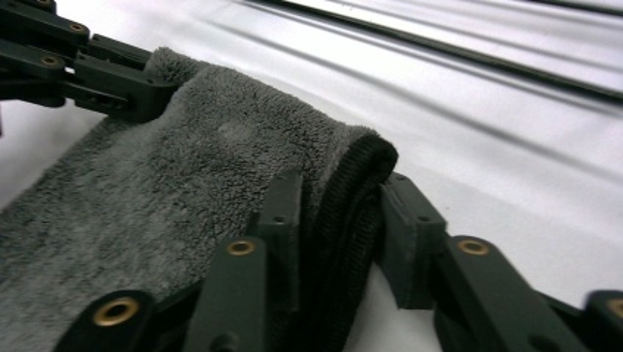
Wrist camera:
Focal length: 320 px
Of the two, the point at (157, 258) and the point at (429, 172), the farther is the point at (429, 172).
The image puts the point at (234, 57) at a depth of 17.5 cm.
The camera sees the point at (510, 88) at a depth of 11.9 cm.
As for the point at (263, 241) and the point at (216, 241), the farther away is the point at (216, 241).
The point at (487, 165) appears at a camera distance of 11.0 cm.
